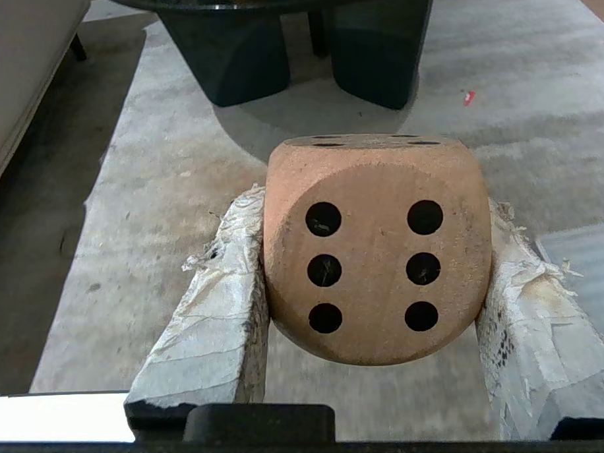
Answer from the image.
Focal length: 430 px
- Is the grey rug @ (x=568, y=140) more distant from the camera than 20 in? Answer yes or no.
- yes
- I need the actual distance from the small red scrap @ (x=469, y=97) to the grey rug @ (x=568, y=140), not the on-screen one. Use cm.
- Around 28.0 cm.
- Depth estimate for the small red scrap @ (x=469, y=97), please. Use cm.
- Depth: 111.9 cm.
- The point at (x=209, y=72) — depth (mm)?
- Close to 1144 mm.
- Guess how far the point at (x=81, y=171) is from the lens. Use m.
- Estimated at 1.164 m.
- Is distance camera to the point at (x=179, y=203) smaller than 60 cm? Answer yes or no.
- no
